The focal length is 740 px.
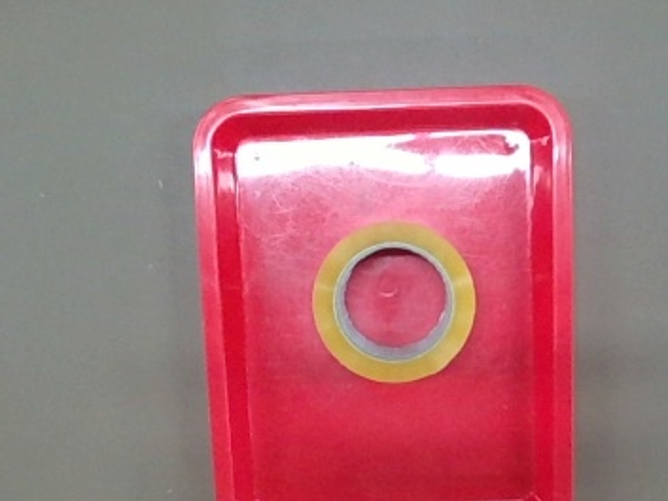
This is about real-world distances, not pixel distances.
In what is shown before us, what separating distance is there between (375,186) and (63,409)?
0.978 ft

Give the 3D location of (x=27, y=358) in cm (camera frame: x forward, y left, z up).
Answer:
(58.1, 23.7, -8.4)

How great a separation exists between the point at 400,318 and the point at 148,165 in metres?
0.220

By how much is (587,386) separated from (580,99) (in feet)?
0.703

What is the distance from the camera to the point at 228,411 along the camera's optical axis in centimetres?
53.7

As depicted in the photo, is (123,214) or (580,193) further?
(123,214)

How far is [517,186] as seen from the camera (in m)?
0.539

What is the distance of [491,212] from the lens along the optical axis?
0.542 meters

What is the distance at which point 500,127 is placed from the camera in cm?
53.6

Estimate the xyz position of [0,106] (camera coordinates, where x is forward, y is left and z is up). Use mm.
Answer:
(577, 246, 105)

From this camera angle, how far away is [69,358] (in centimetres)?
57.7

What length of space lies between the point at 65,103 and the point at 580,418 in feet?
1.490

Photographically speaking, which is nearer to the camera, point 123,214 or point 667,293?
point 667,293

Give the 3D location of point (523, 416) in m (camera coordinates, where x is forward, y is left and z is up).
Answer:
(0.544, -0.145, -0.127)

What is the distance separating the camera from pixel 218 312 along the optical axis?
533 millimetres

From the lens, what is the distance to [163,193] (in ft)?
1.859

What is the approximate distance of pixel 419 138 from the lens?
54.5 centimetres

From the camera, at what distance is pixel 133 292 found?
1.874ft

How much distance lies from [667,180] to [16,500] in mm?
561

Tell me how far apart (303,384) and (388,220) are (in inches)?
5.55
